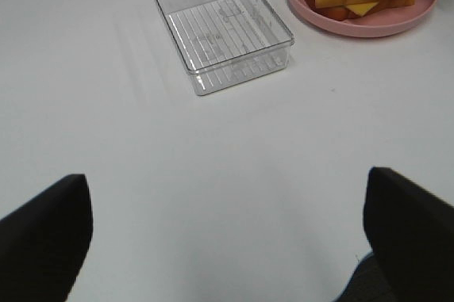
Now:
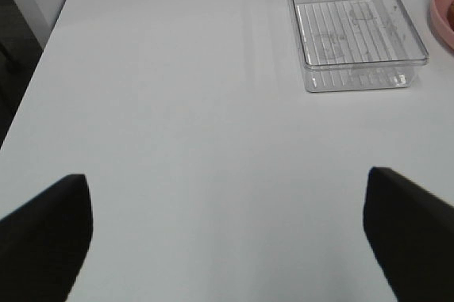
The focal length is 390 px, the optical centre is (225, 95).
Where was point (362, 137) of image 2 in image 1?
[257, 124]
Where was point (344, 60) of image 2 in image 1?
[224, 57]
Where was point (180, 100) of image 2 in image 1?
[71, 139]
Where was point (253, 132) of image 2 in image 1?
[155, 150]
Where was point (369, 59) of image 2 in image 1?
[246, 50]
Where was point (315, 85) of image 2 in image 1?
[203, 87]
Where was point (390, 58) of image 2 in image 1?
[263, 45]
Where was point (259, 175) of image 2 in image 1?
[171, 191]
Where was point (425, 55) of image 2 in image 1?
[290, 36]
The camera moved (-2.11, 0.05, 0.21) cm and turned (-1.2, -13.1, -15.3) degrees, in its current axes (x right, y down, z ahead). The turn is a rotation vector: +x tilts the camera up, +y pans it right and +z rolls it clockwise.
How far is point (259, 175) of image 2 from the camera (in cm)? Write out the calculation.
In image 1: (171, 191)
Lens distortion: small
Without the rotation = (171, 191) rotated by (1.2, 13.1, 15.3) degrees = (238, 176)
Parallax in x = 238 - 259 = -21 px
Pixels from centre = 238 - 225 = 13 px
Depth = (focal length * move right - pixels from centre * move ahead) / parallax = (390 * (-2.11) - 13 * 0.21) / (-21) = (-822.9 - 2.73) / (-21) = -825.63 / (-21) = 39.3 cm
